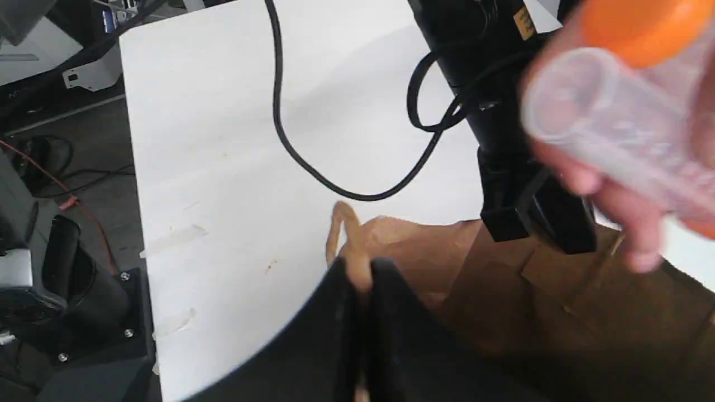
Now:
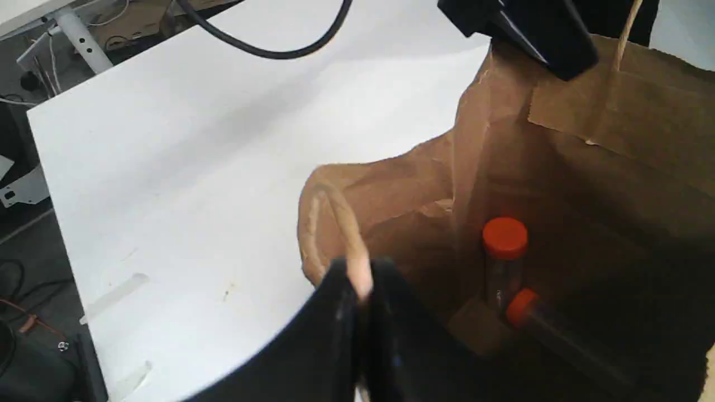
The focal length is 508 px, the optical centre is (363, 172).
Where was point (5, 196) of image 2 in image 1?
[68, 78]
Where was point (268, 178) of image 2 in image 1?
[326, 170]
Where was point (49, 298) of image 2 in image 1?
[91, 185]
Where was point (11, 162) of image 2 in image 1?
[80, 47]
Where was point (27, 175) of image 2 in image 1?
[93, 63]
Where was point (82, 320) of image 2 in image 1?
[142, 254]
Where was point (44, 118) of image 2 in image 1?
[134, 43]
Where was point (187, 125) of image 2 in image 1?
[263, 93]
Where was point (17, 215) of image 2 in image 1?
[75, 97]
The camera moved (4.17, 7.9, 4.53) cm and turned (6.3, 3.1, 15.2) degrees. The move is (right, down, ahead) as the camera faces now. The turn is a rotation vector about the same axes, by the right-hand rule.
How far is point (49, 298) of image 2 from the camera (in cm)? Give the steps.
Match in image 1: (91, 185)
Lens distortion: small
Without the rotation = (91, 185) rotated by (-6.3, -3.1, -15.2) degrees = (71, 320)
Parallax in x = 71 - 49 = 22 px
Pixels from centre = 71 - 363 = -292 px
Depth = (focal length * move right - pixels from centre * move ahead) / parallax = (508 * 4.17 - (-292) * 4.53) / 22 = (2118.36 - (-1322.76)) / 22 = 3441.12 / 22 = 156.4 cm
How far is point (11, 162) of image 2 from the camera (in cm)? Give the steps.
Match in image 1: (80, 47)
Lens distortion: small
Without the rotation = (80, 47) rotated by (-6.3, -3.1, -15.2) degrees = (31, 184)
Parallax in y = 184 - 162 = 22 px
Pixels from centre = 184 - 172 = 12 px
Depth = (focal length * move down - pixels from centre * move ahead) / parallax = (508 * 7.9 - 12 * 4.53) / 22 = (4013.2 - 54.36) / 22 = 3958.84 / 22 = 179.9 cm
